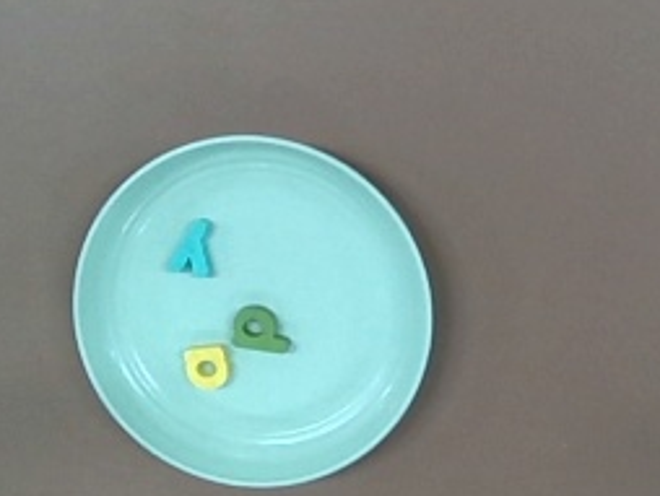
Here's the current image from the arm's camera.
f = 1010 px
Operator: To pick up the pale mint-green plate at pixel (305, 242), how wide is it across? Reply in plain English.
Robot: In reality, the pale mint-green plate at pixel (305, 242) is 7.8 in wide.
